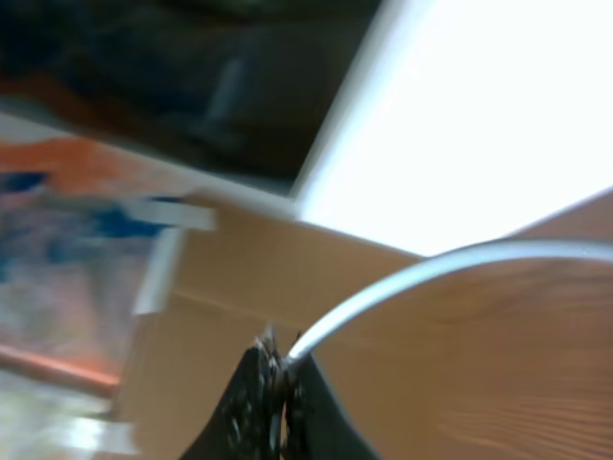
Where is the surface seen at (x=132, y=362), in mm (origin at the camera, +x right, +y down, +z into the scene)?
(-335, 254, 768)

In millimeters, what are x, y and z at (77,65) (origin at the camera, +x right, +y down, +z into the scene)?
(-521, -374, 893)

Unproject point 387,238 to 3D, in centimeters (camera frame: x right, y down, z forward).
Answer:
(17.4, 1.8, 92.1)

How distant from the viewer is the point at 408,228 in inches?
33.43

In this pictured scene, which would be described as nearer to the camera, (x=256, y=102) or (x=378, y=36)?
(x=378, y=36)

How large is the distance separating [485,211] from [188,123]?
2.141ft

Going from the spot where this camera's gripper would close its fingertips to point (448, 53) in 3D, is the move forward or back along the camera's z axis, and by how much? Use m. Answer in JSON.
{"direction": "forward", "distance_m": 0.341}

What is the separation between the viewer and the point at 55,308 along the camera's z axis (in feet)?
2.515

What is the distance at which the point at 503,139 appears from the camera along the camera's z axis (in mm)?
542

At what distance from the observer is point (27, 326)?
0.745 m

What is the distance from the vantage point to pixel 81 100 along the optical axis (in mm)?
901

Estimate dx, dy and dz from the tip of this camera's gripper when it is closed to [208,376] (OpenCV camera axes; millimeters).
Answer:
(-182, 249, 695)

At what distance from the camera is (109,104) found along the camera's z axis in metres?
0.912

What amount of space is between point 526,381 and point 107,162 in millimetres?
875

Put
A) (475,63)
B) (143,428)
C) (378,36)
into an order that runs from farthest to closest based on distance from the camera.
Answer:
(143,428), (378,36), (475,63)

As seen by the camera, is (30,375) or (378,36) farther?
(30,375)

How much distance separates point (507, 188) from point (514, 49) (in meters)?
0.272

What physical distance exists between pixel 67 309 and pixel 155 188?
0.303 meters

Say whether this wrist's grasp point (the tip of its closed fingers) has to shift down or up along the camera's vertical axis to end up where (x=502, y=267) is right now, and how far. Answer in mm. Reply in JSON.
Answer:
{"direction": "down", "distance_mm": 32}

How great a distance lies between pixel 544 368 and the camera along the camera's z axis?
1.986 feet

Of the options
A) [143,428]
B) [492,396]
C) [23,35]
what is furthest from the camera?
[23,35]

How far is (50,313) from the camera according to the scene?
76.1cm

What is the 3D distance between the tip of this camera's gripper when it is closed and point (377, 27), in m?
0.475

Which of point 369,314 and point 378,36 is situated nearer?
point 378,36

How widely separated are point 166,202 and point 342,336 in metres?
0.469

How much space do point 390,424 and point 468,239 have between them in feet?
1.304

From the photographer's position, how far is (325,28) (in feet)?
1.786
